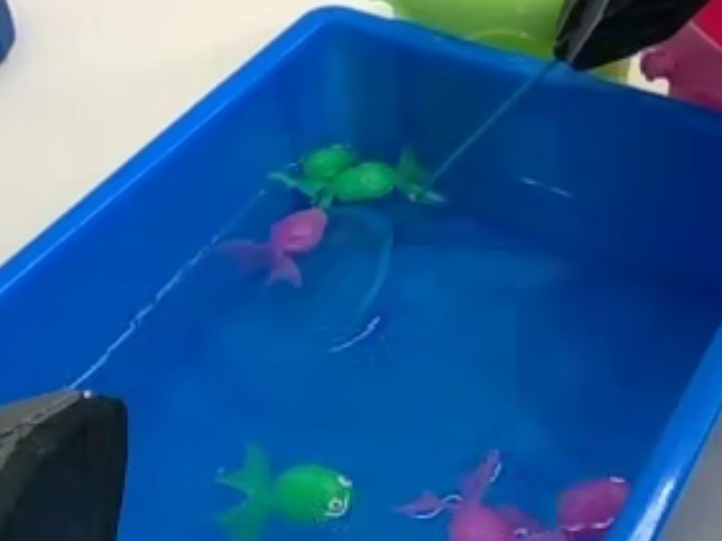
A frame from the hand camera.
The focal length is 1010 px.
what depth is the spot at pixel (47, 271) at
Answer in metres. The depth of the spot at pixel (47, 271) is 0.276 metres.
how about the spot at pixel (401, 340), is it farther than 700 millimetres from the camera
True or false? False
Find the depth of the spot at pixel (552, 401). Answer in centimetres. The camera sees the spot at pixel (552, 401) at a depth of 28.3 centimetres.
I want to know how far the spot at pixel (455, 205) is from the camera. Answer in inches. The distance between the lens and the spot at pixel (455, 205) is 13.8 inches.
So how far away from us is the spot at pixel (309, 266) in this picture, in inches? The camera sees the spot at pixel (309, 266) at a depth of 13.4 inches.
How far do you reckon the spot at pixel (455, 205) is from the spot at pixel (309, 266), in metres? The distance of the spot at pixel (455, 205) from the spot at pixel (309, 266) is about 0.056 metres.
